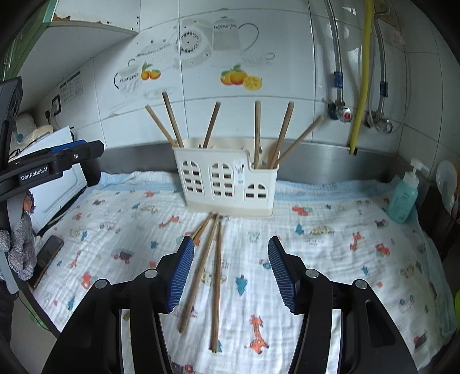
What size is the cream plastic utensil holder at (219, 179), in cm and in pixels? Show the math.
True size ~ 18.6 cm
Edges: (179, 175), (276, 178)
Size in the image = sqrt((276 - 179)**2 + (178 - 175)**2) = 97 px
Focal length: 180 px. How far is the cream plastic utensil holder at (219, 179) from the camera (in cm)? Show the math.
Distance from the camera = focal length * true size / size in the image = 180 * 18.6 / 97 = 34.5 cm
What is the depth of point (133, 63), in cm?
34.0
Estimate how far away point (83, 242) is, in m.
0.293
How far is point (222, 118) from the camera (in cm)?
41.9
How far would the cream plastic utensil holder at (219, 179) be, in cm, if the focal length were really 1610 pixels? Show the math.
Distance from the camera = focal length * true size / size in the image = 1610 * 18.6 / 97 = 308.7 cm
